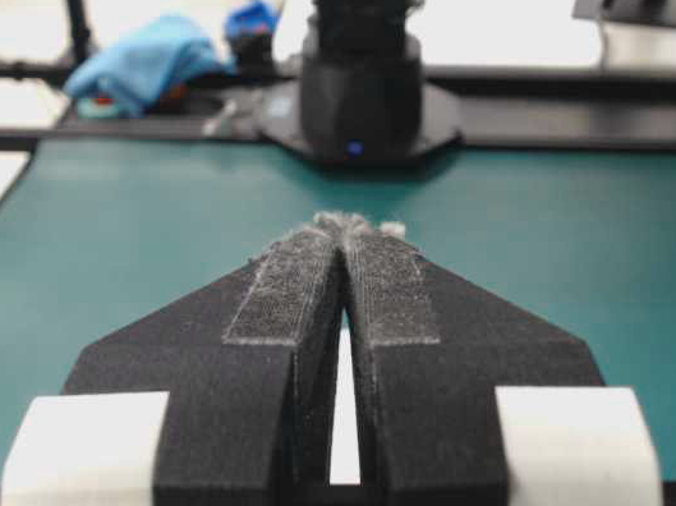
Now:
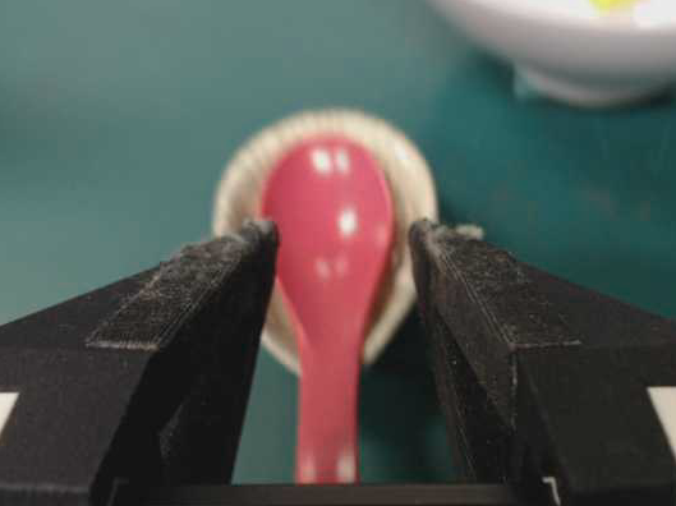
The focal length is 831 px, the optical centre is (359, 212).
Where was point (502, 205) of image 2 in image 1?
out of view
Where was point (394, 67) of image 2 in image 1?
out of view
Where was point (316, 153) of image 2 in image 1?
out of view
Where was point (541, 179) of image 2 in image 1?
out of view
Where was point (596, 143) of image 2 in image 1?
out of view
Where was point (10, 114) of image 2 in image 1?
out of view
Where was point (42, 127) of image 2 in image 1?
out of view
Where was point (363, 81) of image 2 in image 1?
out of view
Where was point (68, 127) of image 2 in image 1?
out of view
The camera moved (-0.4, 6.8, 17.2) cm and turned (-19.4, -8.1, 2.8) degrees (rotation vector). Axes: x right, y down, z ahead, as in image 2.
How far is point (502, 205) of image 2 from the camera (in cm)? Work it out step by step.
In image 1: out of view, so can't triangulate
Depth ~ 26.1 cm
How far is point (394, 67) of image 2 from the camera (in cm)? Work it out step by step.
In image 1: out of view, so can't triangulate
Depth ~ 31.0 cm
